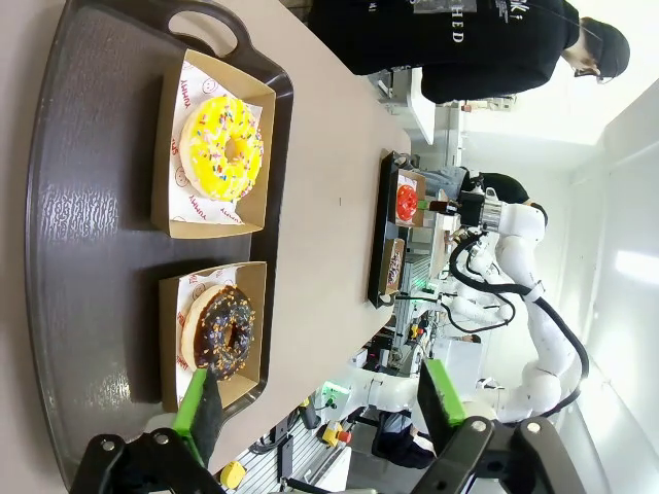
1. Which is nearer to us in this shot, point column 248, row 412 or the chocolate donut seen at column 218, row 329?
The chocolate donut seen at column 218, row 329.
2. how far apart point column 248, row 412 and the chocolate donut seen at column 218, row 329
19.5cm.
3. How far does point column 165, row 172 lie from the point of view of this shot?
25.4cm.
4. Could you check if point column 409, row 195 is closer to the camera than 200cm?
Yes.
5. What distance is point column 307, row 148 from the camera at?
51.8cm.
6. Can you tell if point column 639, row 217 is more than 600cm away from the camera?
No.
